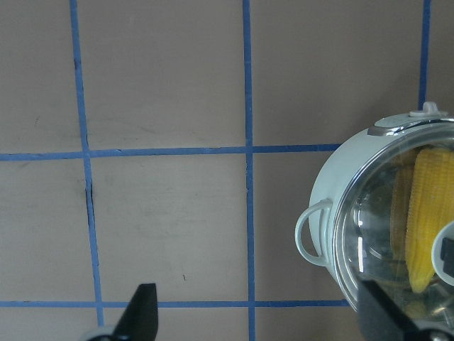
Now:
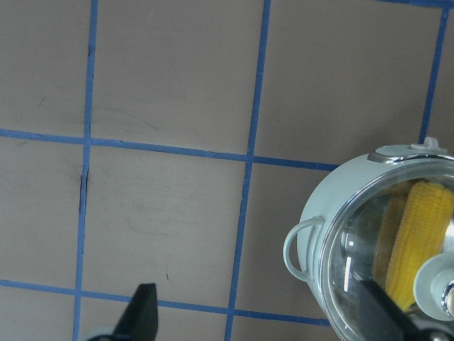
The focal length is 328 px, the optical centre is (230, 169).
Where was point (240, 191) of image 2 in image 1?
[244, 183]
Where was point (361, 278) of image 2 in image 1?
[378, 254]
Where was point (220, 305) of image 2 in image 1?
[240, 298]
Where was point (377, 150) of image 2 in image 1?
[376, 124]
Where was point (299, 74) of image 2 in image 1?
[288, 58]
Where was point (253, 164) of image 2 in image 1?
[253, 154]
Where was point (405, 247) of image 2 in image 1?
[418, 217]
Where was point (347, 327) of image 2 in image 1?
hidden
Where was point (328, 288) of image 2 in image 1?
[346, 269]
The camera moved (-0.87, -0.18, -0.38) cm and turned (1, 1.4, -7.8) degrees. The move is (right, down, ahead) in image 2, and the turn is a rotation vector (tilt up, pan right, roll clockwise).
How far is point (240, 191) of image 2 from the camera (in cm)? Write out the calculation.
In image 1: (244, 183)
Lens distortion: small
With the camera's turn undone = (244, 183) rotated by (-1, -1.4, 7.8) degrees = (234, 190)
Parallax in x = 234 - 240 = -6 px, too small to triangulate
Depth by eye ≈ 48.5 cm
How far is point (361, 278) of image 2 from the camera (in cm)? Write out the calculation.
In image 1: (378, 254)
Lens distortion: small
With the camera's turn undone = (378, 254) rotated by (-1, -1.4, 7.8) degrees = (356, 278)
Parallax in x = 356 - 361 = -5 px, too small to triangulate
Depth by eye ≈ 43.6 cm
